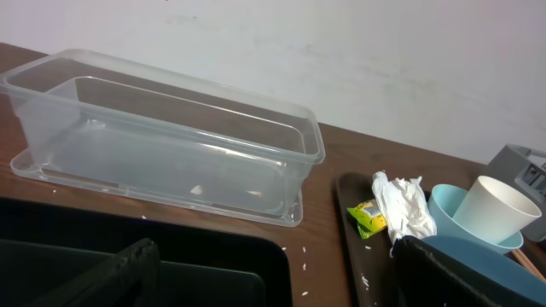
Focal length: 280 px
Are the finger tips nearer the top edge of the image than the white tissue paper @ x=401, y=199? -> No.
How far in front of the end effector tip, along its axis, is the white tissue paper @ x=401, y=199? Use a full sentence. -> The fingertips would draw even with the white tissue paper @ x=401, y=199 after a forward move of 9.1 in.
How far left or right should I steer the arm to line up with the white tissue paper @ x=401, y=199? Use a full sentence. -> Lining my fingers up with the white tissue paper @ x=401, y=199 takes a sideways move of 6.6 in to the right.
